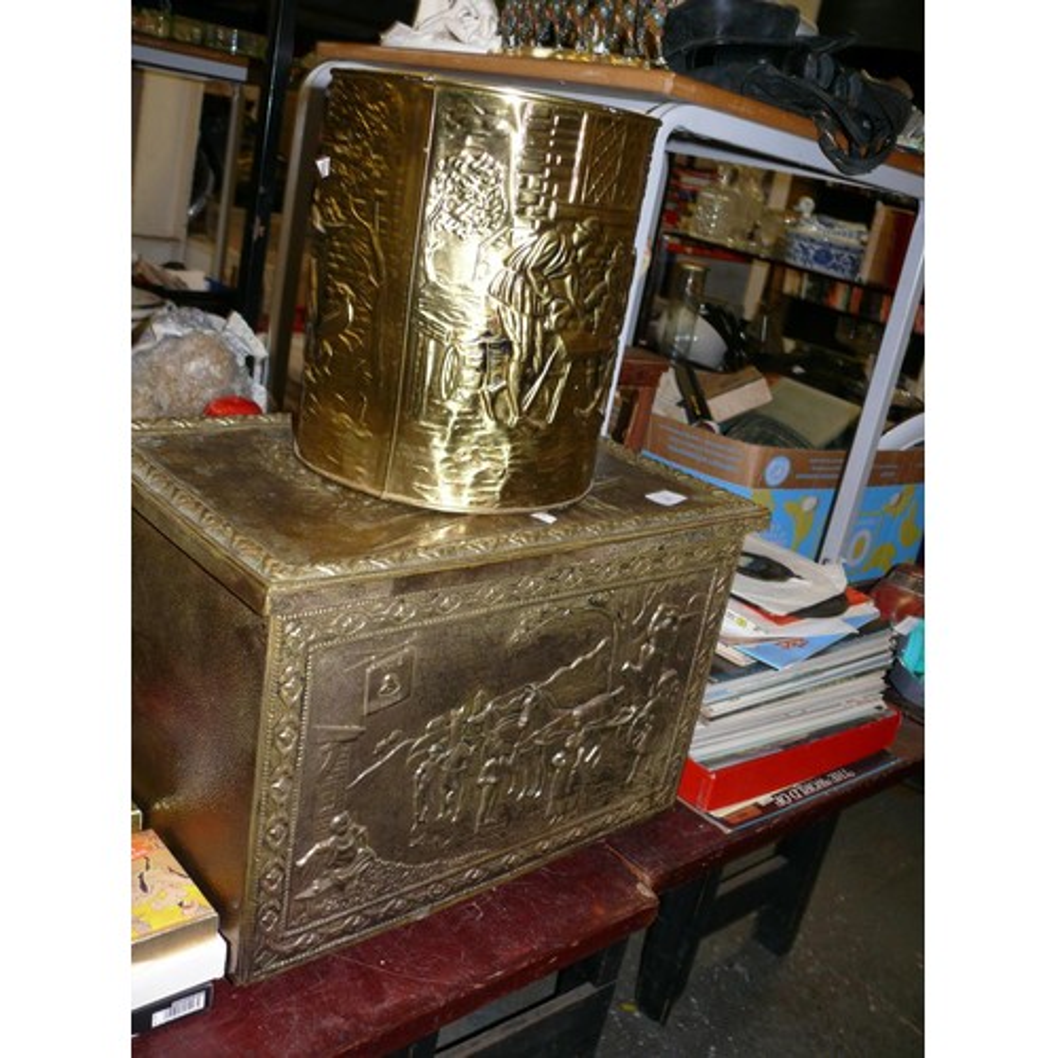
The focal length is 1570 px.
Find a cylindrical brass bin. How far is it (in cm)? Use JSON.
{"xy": [468, 290], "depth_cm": 123.0}
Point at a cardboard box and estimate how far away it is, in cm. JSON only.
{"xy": [807, 491], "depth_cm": 204.3}
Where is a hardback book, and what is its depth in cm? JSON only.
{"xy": [783, 764], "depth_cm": 161.4}
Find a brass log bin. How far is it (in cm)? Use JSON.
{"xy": [405, 676], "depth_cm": 123.6}
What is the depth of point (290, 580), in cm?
115.8
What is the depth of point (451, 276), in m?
1.227
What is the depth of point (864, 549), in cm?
220.3
